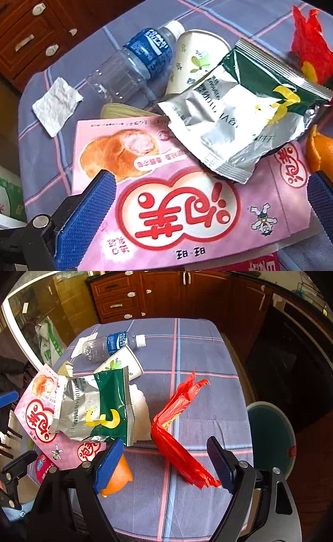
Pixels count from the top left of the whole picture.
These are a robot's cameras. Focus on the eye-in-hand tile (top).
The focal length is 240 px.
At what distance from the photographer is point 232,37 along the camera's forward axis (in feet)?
1.066

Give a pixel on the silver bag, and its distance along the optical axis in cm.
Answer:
(240, 112), 17.8 cm

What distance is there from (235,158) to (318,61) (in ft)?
0.460

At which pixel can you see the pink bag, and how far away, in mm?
(179, 204), 153 mm

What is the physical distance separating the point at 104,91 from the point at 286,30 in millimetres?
278

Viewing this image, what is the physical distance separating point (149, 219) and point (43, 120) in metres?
0.341

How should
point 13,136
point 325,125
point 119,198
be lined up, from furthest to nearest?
point 13,136 > point 325,125 > point 119,198

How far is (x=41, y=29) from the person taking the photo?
0.966 m

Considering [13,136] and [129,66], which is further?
[13,136]

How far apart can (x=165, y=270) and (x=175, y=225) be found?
0.101m

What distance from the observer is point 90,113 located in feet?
1.172

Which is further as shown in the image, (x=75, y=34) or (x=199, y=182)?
(x=75, y=34)

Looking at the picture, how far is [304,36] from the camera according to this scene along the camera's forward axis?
21.2cm

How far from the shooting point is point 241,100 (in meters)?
0.183

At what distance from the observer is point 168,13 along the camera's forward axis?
0.423 meters

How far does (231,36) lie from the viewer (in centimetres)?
32.7

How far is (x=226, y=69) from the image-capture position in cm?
18.9

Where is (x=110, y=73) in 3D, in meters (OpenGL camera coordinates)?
(-0.074, 0.077, -0.291)

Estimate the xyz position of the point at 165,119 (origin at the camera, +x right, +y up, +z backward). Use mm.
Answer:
(-1, 13, -189)
